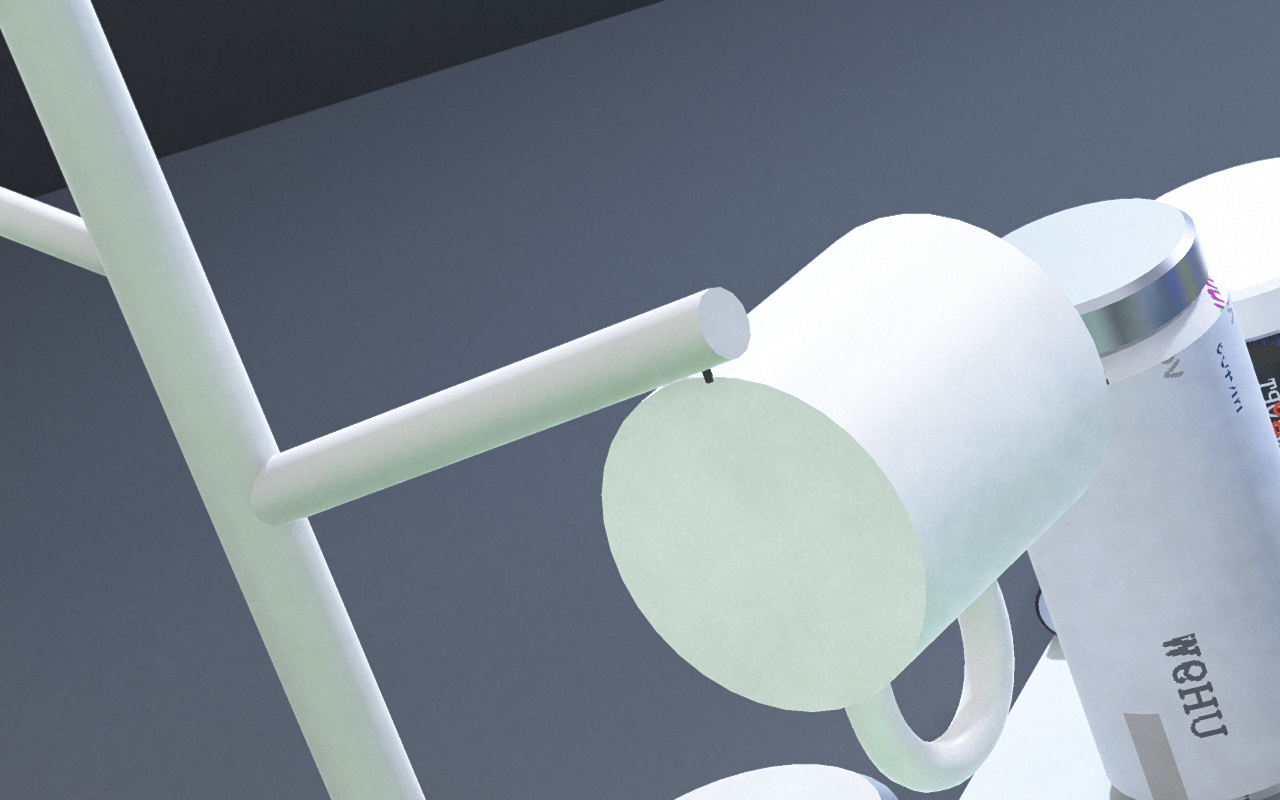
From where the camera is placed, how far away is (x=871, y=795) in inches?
46.68

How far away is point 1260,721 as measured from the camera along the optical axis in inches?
46.31

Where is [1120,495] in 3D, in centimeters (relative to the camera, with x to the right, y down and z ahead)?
(11.4, 2.3, 115.0)

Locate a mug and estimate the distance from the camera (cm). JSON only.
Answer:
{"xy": [864, 482], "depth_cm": 89.3}

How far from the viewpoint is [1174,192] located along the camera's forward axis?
4.238ft

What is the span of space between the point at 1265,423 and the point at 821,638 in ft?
0.924

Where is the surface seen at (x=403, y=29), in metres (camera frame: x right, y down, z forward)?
(-0.092, -0.144, 1.883)

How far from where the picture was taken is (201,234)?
1.816 meters

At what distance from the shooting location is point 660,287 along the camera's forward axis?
161.7cm

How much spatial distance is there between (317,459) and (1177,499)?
0.271m

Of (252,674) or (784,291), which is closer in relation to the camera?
(784,291)

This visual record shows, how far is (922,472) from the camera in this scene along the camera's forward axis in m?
0.897

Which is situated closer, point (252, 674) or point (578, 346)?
point (578, 346)

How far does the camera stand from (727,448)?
2.976 feet

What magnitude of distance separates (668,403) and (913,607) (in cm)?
6.0

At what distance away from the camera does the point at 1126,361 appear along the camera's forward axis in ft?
3.737

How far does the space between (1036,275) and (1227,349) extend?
0.219 metres
